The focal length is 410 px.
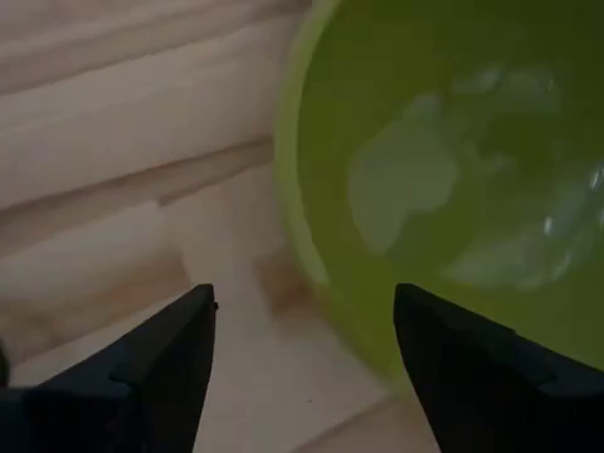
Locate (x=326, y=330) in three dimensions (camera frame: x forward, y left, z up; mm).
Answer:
(223, -13, -56)

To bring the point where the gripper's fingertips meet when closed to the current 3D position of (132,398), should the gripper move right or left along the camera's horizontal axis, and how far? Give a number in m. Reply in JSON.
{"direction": "left", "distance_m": 0.026}

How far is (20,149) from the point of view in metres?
0.185

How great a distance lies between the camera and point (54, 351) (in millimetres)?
183

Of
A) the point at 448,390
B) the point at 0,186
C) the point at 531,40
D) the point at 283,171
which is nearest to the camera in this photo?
the point at 448,390

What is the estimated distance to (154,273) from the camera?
19.9cm

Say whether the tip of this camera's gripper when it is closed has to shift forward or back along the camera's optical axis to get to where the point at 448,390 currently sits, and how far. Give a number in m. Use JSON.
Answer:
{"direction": "back", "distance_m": 0.029}

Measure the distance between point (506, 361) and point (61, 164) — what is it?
0.201 metres

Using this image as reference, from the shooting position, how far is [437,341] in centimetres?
8.5

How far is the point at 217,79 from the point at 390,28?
9.1 centimetres

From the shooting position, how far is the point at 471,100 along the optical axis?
224 mm

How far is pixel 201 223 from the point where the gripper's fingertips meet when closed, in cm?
11.4

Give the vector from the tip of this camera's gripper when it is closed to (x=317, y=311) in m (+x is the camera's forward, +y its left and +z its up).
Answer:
(0.112, -0.006, -0.026)

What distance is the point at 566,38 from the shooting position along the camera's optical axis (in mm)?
201

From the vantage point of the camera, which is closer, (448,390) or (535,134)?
(448,390)

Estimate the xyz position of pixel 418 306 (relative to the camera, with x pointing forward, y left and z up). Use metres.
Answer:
(0.092, -0.026, -0.018)

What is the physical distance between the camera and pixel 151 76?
0.674 feet

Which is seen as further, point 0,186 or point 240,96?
point 240,96

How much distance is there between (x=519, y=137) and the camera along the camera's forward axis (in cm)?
22.7

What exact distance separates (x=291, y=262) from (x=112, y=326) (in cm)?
9.5

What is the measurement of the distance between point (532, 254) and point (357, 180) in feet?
0.332

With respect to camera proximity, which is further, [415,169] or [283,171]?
[415,169]

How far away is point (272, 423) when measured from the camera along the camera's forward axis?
21.0cm

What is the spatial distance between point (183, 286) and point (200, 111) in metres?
0.092

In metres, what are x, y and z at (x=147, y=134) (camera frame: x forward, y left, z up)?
(0.203, 0.079, 0.047)

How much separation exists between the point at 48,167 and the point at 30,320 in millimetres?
73

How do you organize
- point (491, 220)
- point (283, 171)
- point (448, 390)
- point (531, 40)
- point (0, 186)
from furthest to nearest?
point (491, 220)
point (531, 40)
point (0, 186)
point (283, 171)
point (448, 390)
